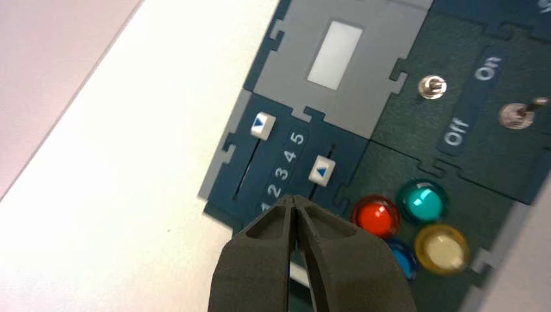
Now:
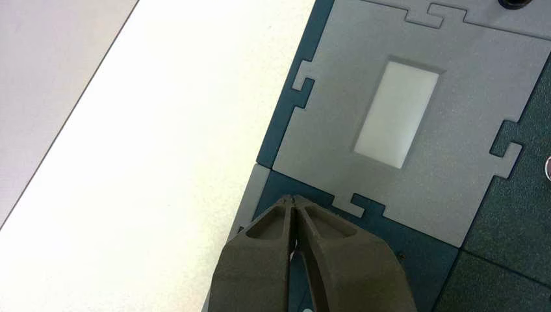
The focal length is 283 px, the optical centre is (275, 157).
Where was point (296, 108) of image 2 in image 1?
[271, 51]
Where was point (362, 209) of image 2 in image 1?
[310, 117]
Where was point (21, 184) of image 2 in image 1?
[49, 127]
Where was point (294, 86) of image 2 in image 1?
[271, 36]
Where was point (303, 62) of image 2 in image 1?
[277, 20]
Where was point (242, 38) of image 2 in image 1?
[239, 13]
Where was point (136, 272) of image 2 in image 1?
[142, 197]
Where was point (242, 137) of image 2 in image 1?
[234, 89]
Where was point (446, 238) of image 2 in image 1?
[361, 133]
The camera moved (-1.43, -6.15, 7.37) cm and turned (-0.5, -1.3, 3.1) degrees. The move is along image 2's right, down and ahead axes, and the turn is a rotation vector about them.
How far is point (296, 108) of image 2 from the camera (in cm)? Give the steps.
Same point in image 1: (271, 51)
Lens distortion: small
Without the rotation = (271, 51) rotated by (0.5, 1.3, -3.1) degrees = (272, 48)
Parallax in y = 48 - 108 = -60 px
Pixels from centre = 48 - 157 = -109 px
Depth = (focal length × move down - pixels from centre × move ahead) / parallax = (283 × (-6.15) - (-109) × 7.37) / (-60) = (-1740.45 - (-803.33)) / (-60) = -937.12 / (-60) = 15.6 cm
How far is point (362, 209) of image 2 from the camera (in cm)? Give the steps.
Same point in image 1: (310, 117)
Lens distortion: small
Without the rotation = (310, 117) rotated by (0.5, 1.3, -3.1) degrees = (314, 112)
Parallax in y = 112 - 209 = -97 px
Pixels from centre = 112 - 157 = -45 px
Depth = (focal length × move down - pixels from centre × move ahead) / parallax = (283 × (-6.15) - (-45) × 7.37) / (-97) = (-1740.45 - (-331.65)) / (-97) = -1408.8 / (-97) = 14.5 cm
